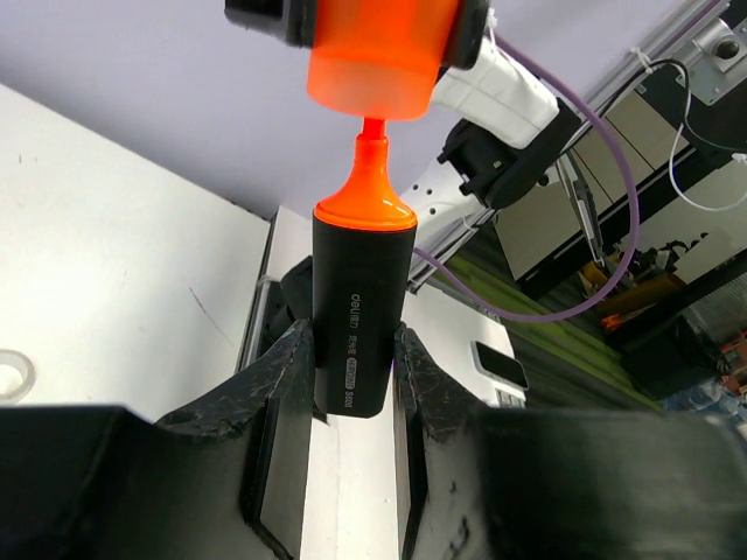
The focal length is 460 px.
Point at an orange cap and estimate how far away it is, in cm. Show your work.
Location: (377, 53)
Edges: (314, 46), (440, 62)
Size in the image = √((440 - 314)² + (62 - 46)²) = 127 px
True size ≈ 2.6 cm
Depth = focal length · true size / size in the image = 460 · 2.6 / 127 = 9.4 cm
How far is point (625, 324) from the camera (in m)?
3.958
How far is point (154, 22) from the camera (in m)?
0.626
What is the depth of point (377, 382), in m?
0.146
